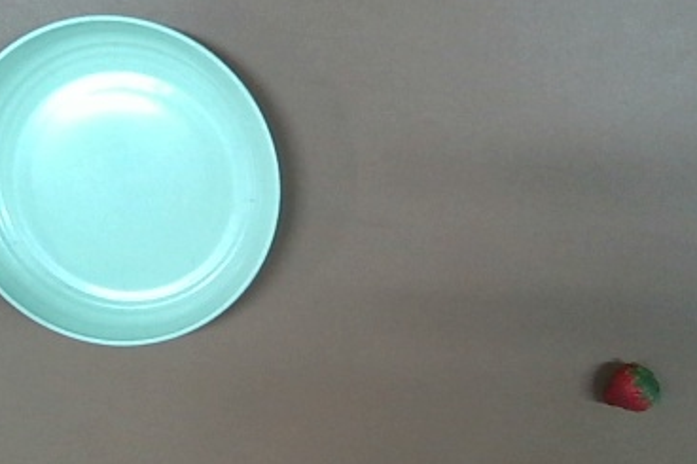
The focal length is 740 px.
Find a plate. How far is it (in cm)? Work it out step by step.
Location: (116, 190)
Edge pixels: (113, 16), (113, 343)
Size in the image = 343 − 16 = 327 px
Actual size ≈ 21.5 cm
Distance = focal length × actual size ÷ size in the image = 740 × 21.5 ÷ 327 = 48.7 cm
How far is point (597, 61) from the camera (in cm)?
47.3
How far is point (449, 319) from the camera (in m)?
0.526
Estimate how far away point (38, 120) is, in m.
0.484
